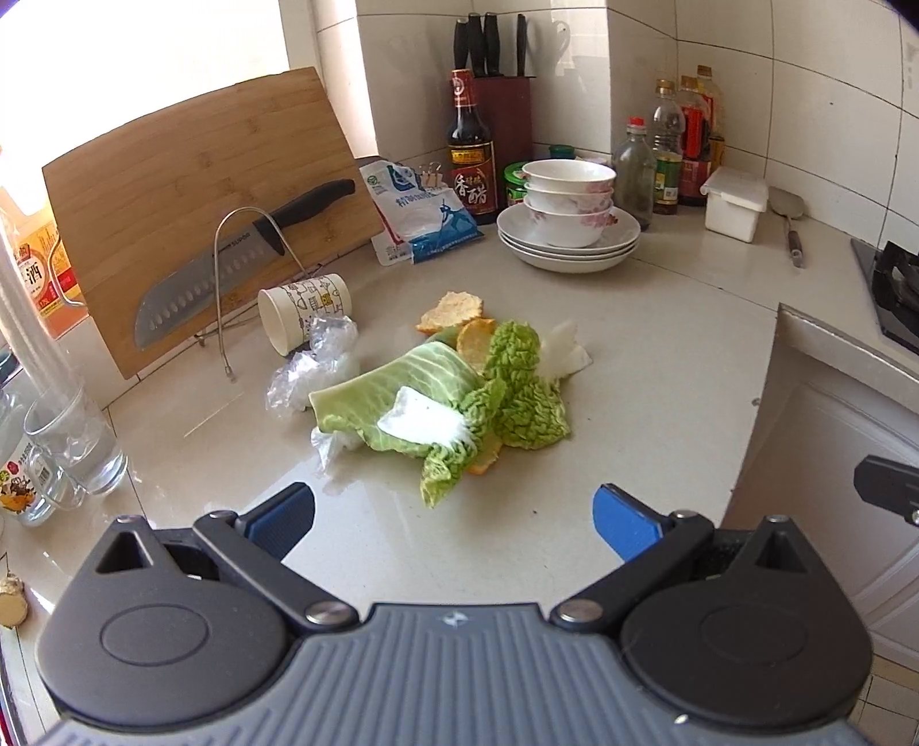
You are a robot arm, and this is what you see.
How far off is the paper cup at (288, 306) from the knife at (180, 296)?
11.6 cm
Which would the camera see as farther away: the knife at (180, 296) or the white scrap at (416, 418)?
Probably the knife.
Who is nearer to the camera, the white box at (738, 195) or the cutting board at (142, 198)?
That's the cutting board.
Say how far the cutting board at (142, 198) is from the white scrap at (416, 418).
Somewhere around 35.3 cm.
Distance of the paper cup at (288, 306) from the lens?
It's about 37.9 cm away.
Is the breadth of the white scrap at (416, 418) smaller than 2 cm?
No.
